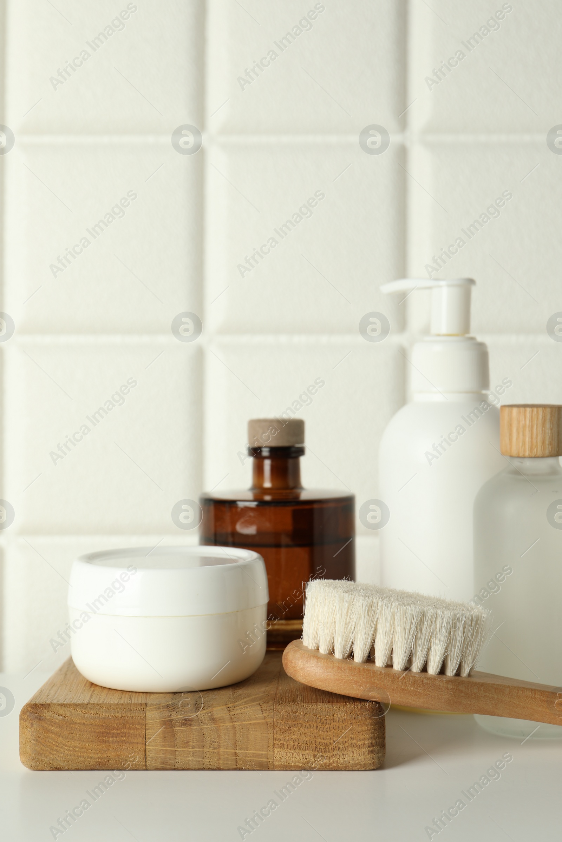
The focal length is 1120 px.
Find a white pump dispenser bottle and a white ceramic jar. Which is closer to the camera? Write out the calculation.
White pump dispenser bottle: at (437, 452), depth ≈ 49.8 cm
White ceramic jar: at (168, 617), depth ≈ 44.1 cm
Depths: 44.1 < 49.8
Closer to the camera: white ceramic jar
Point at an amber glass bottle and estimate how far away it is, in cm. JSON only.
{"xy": [284, 520], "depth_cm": 52.3}
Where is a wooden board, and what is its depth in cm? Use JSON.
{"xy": [199, 727], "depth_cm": 43.0}
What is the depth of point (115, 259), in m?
0.614
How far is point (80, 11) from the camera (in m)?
0.613
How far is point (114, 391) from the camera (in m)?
0.616
